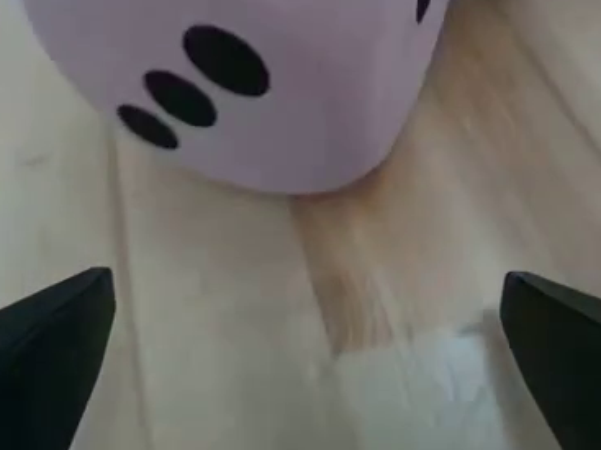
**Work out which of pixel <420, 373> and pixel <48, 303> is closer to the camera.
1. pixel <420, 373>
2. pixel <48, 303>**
2

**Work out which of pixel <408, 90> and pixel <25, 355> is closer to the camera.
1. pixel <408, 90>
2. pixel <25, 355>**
2

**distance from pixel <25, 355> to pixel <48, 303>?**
0.5 inches

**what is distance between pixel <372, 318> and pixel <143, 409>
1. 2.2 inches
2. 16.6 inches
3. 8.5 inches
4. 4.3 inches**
1

